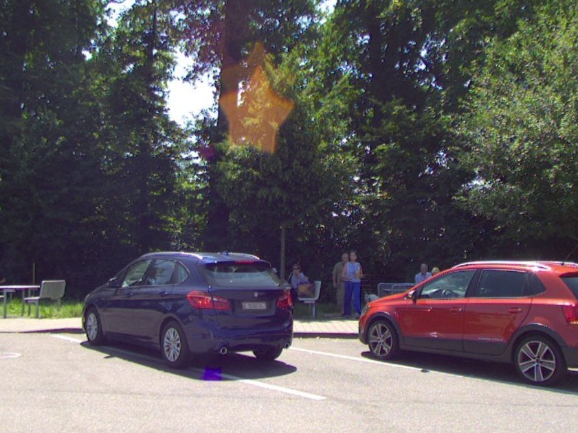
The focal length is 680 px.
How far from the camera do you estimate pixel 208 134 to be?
93.6 feet

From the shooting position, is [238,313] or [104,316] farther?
[104,316]

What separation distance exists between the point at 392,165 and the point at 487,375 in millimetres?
17453

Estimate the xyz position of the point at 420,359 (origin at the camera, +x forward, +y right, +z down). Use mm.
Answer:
(10252, 1908, 2035)

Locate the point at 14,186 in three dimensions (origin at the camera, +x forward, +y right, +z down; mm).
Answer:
(25162, -10515, -1151)

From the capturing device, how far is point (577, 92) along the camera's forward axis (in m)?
18.6

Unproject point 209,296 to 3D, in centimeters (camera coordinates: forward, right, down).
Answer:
(900, -106, 103)

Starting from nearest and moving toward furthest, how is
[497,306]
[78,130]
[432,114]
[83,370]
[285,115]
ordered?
1. [83,370]
2. [497,306]
3. [285,115]
4. [432,114]
5. [78,130]

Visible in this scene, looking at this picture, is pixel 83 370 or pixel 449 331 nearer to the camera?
pixel 83 370

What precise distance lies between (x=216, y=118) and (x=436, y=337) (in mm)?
22024

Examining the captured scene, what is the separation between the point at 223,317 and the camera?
29.0 ft

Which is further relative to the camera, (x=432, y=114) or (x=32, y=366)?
(x=432, y=114)

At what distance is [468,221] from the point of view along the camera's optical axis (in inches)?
961

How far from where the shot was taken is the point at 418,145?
84.9ft

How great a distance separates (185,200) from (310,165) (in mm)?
9942

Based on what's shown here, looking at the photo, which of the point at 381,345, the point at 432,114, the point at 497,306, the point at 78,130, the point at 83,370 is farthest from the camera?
the point at 78,130

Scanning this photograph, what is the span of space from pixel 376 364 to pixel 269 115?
10.1 m

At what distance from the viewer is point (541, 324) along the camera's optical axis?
8626 mm

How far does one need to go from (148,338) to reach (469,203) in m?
13.2

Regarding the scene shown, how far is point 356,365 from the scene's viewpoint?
9.64m

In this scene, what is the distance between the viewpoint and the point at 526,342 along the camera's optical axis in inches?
349

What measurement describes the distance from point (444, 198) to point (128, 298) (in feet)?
62.8

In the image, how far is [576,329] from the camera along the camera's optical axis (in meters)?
8.43
